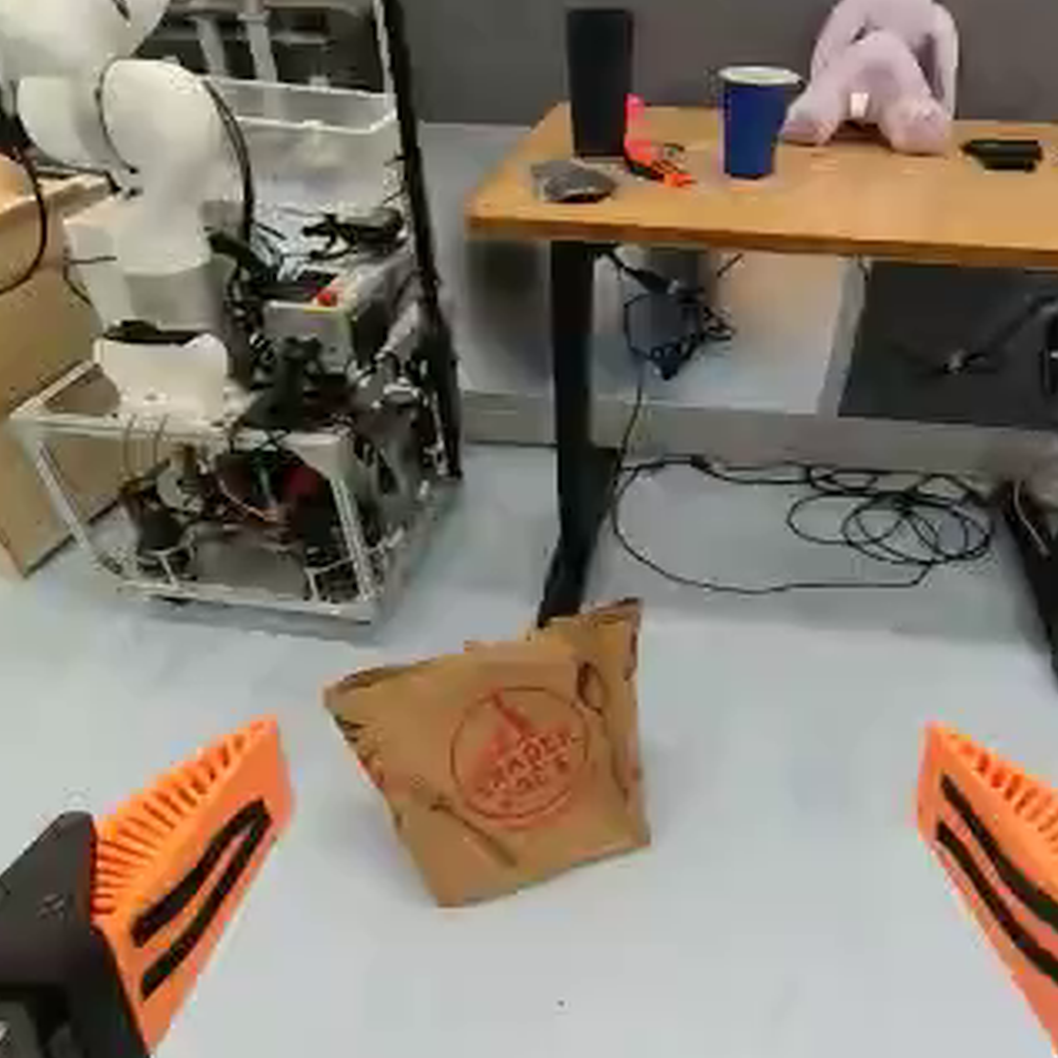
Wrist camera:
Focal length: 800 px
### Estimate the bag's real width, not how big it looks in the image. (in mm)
305mm

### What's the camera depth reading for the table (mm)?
871mm

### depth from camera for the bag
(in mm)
975mm

